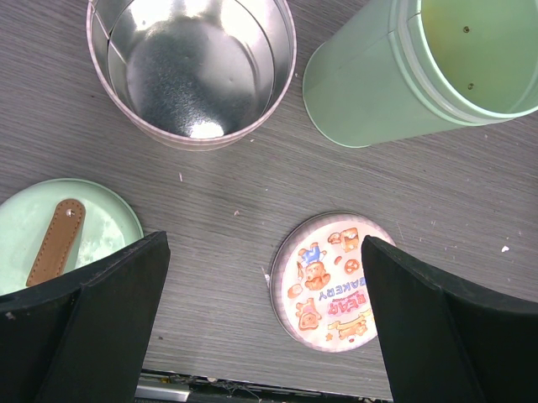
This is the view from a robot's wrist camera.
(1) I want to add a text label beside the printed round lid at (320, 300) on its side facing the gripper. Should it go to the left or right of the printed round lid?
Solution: left
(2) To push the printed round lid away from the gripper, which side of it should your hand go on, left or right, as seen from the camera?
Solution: left
